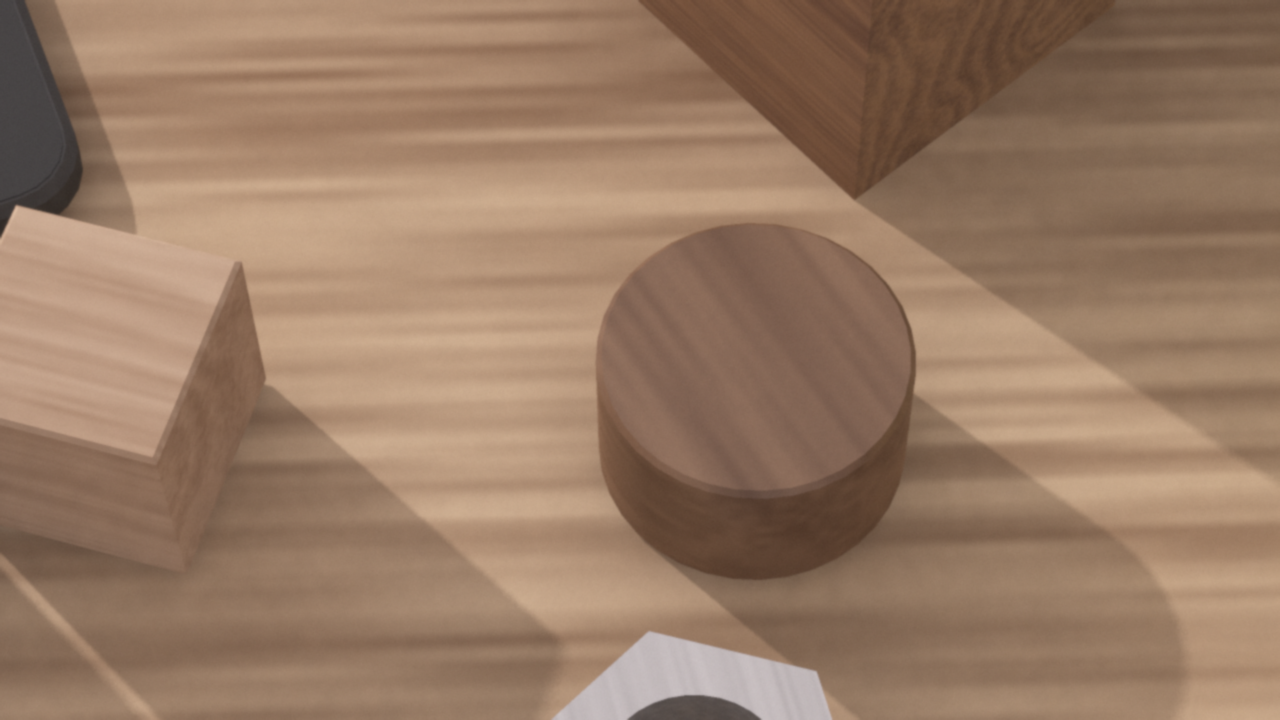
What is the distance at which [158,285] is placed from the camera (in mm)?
433

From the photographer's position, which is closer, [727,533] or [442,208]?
[727,533]

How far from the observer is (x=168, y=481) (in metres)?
0.43

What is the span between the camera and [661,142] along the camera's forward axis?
484 millimetres

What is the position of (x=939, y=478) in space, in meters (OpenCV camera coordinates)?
(0.042, 0.017, 0.454)

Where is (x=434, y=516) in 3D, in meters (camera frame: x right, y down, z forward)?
(-0.029, 0.022, 0.452)

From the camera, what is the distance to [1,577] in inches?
17.61

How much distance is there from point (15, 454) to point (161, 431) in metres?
0.02

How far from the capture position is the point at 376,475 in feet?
1.49

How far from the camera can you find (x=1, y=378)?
0.43 m

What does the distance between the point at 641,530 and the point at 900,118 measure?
73 millimetres

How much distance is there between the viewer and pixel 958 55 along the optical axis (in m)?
0.47

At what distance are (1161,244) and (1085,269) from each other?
12mm

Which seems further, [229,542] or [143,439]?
[229,542]

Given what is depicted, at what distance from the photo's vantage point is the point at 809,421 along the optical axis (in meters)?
0.43

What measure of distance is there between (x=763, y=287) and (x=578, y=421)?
0.120 ft

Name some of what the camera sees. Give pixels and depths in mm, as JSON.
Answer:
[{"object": "block", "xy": [119, 386], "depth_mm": 425}]

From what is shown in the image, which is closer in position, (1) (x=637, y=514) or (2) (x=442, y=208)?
(1) (x=637, y=514)
